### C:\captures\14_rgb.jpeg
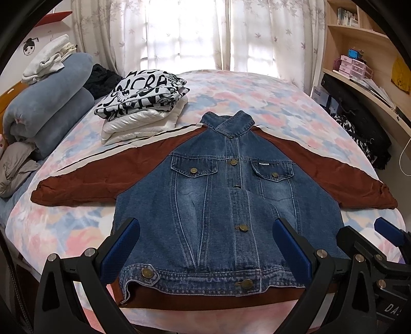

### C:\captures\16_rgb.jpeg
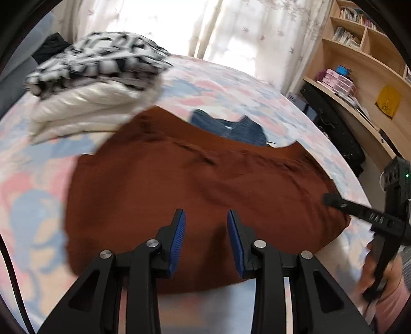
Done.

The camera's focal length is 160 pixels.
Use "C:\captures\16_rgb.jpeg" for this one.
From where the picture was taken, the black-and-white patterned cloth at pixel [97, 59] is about 0.15 metres away.
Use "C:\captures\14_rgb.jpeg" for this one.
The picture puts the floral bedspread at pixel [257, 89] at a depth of 0.81 metres.
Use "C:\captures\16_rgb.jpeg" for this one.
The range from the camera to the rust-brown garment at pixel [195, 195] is 0.17 metres.
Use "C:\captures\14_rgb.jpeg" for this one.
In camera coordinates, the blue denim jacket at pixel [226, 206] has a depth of 0.29 metres.
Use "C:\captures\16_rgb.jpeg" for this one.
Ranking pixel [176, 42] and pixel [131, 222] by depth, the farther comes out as pixel [176, 42].
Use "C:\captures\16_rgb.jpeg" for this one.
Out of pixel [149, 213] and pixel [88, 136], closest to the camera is pixel [149, 213].
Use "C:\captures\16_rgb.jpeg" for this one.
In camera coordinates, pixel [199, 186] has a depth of 0.18 metres.
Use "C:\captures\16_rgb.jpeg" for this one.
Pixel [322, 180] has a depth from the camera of 0.30 metres.
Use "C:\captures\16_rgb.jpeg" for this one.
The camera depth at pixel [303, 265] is 0.05 metres.
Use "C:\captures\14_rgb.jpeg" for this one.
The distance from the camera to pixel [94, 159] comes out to 0.43 metres.
